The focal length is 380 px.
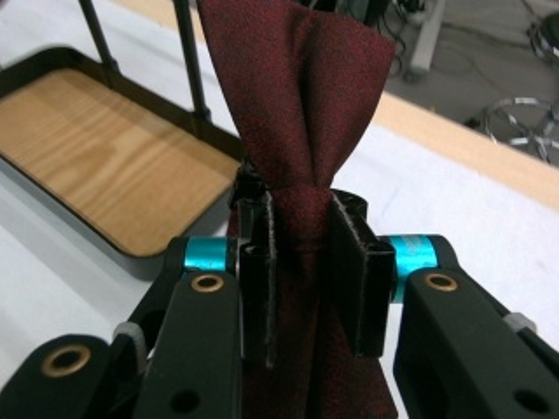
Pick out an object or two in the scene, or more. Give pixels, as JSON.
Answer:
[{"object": "dark red bow tie", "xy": [301, 131]}]

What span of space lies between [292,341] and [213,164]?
0.177 meters

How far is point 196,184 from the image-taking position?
0.235m

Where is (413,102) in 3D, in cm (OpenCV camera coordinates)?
(47.6, -38.4, 137.8)

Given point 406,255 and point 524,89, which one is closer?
point 406,255

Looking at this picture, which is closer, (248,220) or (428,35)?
(248,220)

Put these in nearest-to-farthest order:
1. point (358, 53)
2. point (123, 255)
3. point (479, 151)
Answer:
1. point (358, 53)
2. point (123, 255)
3. point (479, 151)

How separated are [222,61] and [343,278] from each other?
53 millimetres

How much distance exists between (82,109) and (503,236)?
29.7 centimetres

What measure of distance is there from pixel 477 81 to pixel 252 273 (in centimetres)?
167.6

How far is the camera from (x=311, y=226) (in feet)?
0.270

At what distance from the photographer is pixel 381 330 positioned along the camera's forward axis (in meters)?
0.077

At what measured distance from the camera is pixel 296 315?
0.086 m

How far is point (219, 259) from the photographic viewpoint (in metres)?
0.079

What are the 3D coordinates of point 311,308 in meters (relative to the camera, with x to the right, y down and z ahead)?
(0.007, 0.022, 0.087)

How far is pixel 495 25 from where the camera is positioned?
5.761ft

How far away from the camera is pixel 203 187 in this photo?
0.767ft

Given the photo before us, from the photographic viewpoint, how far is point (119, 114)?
0.877 ft
